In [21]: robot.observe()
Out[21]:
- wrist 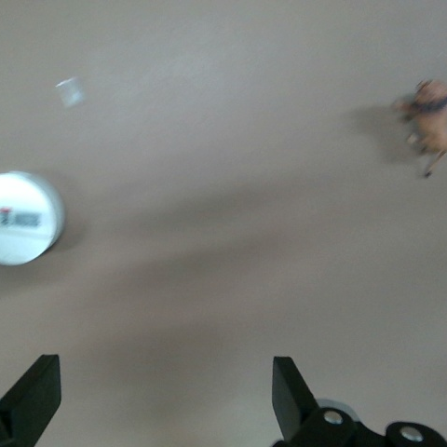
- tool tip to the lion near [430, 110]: 44.4 centimetres
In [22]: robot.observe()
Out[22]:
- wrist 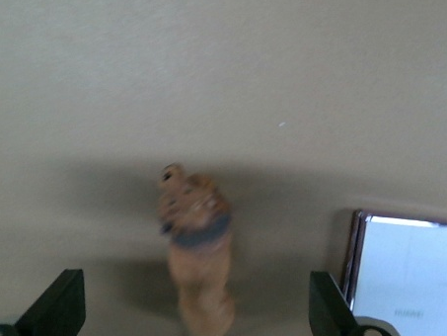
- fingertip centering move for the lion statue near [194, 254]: 0.3 centimetres left and 0.2 centimetres up
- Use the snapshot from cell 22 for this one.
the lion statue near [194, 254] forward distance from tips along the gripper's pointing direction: 2.2 centimetres
